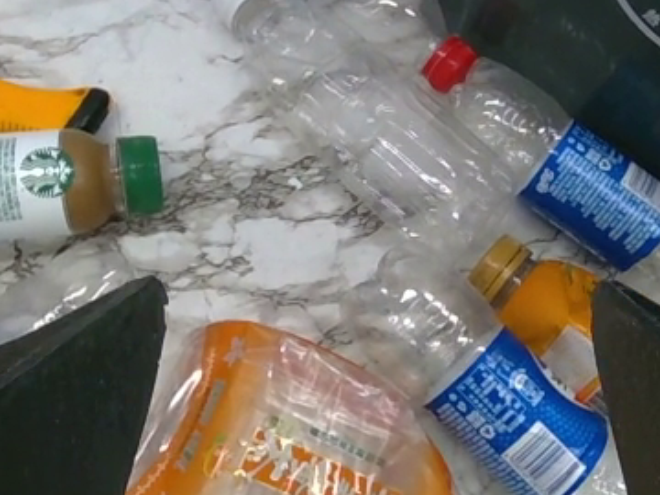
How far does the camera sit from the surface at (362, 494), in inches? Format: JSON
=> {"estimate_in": 12.7}
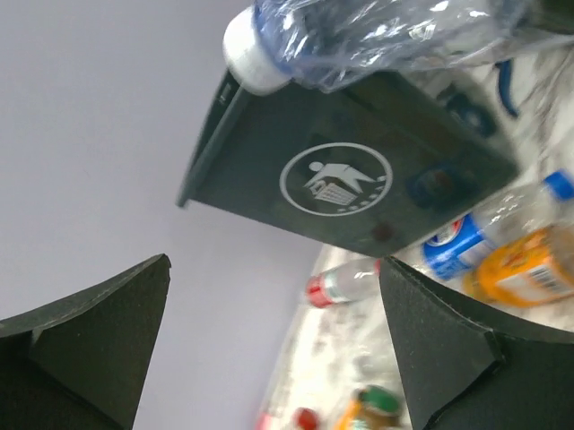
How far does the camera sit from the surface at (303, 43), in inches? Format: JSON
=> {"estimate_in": 5.1}
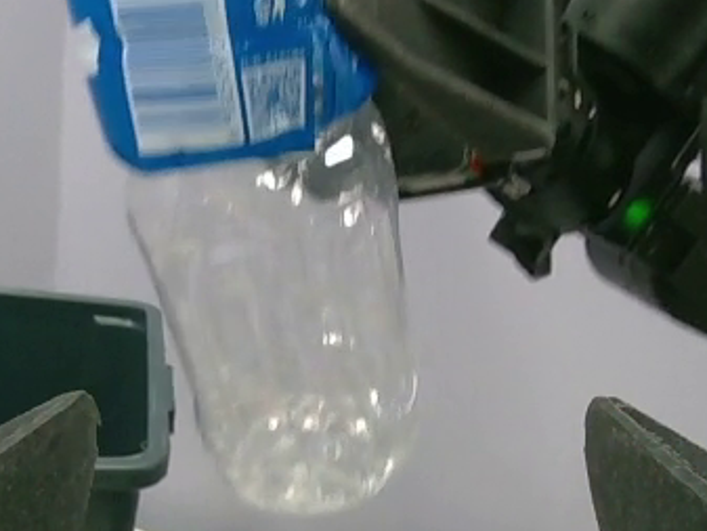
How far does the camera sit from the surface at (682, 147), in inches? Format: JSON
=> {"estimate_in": 12.5}
